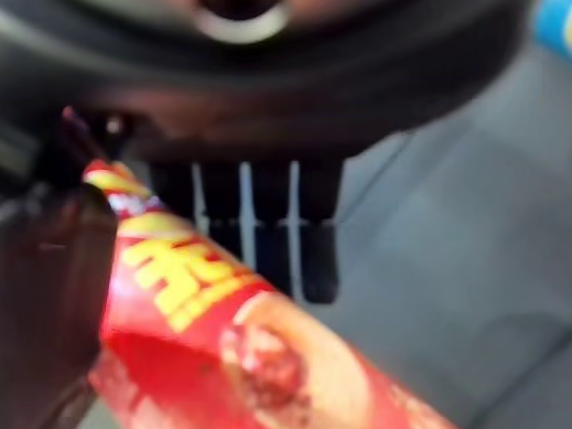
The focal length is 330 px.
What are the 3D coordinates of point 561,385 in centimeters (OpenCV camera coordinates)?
(19.9, 12.5, 25.0)

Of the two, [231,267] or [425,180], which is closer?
[231,267]

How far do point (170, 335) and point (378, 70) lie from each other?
7.1 centimetres

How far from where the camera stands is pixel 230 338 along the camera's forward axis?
77 millimetres

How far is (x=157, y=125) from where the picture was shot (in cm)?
6.1

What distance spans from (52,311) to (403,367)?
30.9cm

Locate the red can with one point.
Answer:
(238, 376)

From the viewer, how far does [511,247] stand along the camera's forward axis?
290 mm

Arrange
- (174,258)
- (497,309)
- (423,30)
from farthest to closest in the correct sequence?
(497,309), (174,258), (423,30)

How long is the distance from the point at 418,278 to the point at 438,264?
2.1 cm

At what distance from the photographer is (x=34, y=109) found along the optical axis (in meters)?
0.052

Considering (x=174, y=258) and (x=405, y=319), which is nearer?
(x=174, y=258)

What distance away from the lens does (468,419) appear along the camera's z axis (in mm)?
285

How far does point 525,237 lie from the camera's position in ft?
0.945

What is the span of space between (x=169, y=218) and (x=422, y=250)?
10.10 inches

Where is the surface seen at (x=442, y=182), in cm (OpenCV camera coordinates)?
(13.6, -2.7, 30.7)

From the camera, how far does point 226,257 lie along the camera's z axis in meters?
0.101

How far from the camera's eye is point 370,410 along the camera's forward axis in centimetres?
7.4
